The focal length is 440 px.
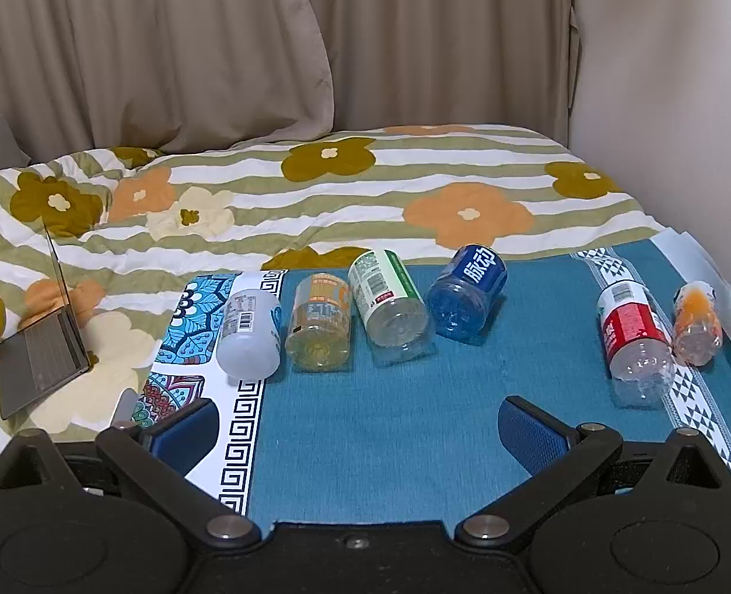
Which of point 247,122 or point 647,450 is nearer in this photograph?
point 647,450

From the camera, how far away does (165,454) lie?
0.103 meters

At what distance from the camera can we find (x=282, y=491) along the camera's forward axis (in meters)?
0.323

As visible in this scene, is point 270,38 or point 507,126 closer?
point 270,38

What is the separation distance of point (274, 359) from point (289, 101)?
46.69 inches

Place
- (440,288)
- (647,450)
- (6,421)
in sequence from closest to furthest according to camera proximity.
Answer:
(647,450) → (440,288) → (6,421)

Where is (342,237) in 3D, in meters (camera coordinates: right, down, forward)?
(-0.049, -0.126, 0.920)

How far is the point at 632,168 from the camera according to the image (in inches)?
43.77

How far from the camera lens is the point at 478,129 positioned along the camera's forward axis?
1.367 metres

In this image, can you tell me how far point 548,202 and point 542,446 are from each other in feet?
3.246

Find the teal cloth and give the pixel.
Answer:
[384,440]

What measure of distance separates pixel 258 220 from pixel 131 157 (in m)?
0.750

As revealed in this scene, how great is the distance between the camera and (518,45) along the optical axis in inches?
51.84

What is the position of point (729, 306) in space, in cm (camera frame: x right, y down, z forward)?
(42.6, 0.8, 37.7)

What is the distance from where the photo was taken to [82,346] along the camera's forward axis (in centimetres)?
70.1

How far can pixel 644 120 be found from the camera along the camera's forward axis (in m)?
0.999

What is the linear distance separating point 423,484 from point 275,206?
0.860 meters

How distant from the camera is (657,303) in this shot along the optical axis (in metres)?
0.454

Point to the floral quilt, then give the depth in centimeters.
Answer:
(308, 207), 102.3 centimeters
